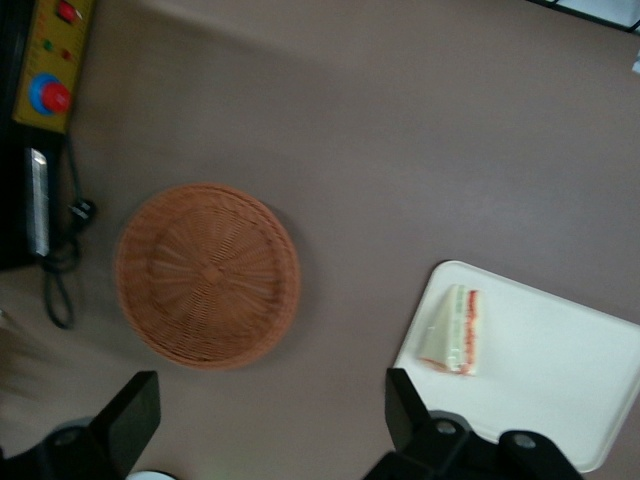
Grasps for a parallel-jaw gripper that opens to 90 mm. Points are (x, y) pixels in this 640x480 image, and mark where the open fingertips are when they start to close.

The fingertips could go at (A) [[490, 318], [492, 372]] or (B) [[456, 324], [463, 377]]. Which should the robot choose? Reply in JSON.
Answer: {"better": "B", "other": "misses"}

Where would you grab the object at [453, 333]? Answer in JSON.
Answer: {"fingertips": [[434, 342], [482, 357]]}

